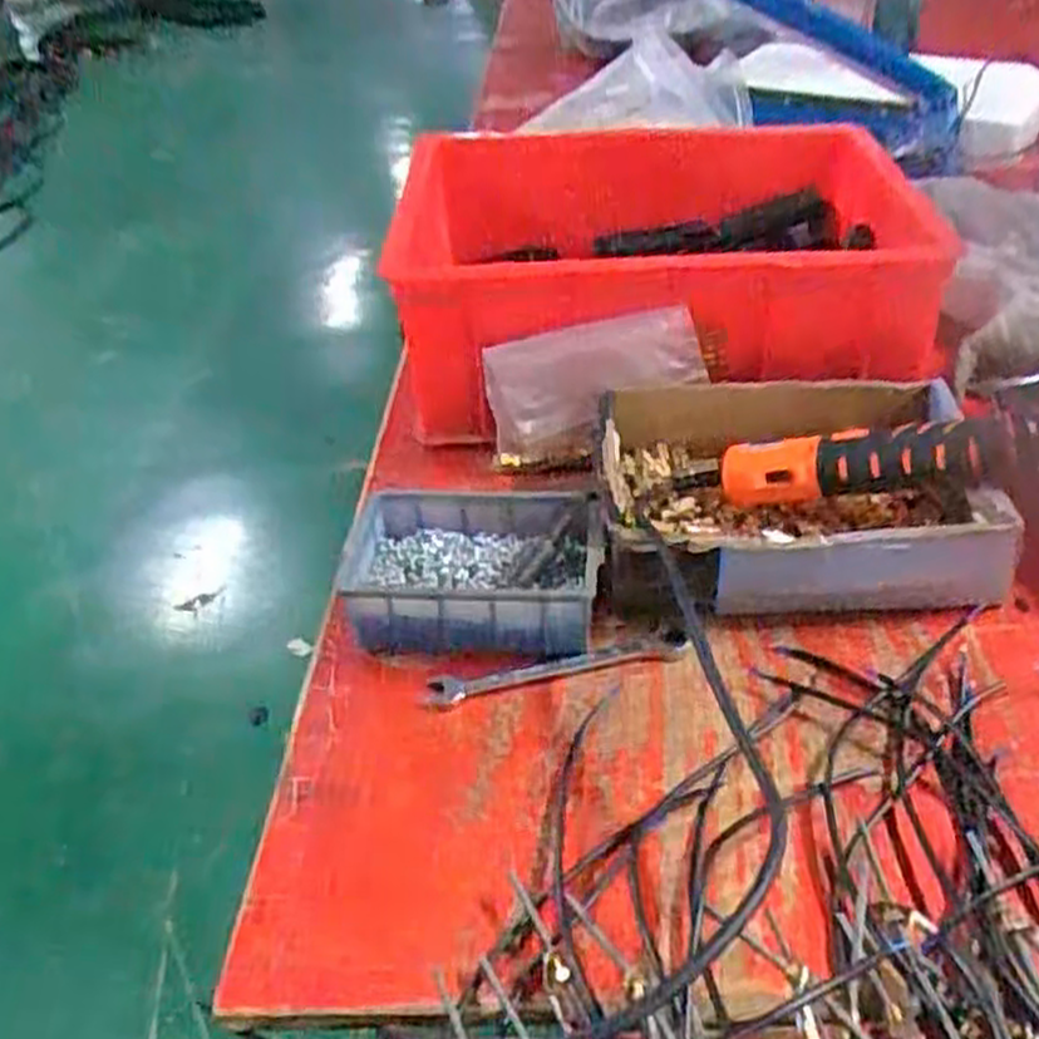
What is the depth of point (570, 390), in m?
0.68
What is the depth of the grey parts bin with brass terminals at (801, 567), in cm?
64.3
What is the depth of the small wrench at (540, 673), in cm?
55.7
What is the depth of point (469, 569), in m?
0.56
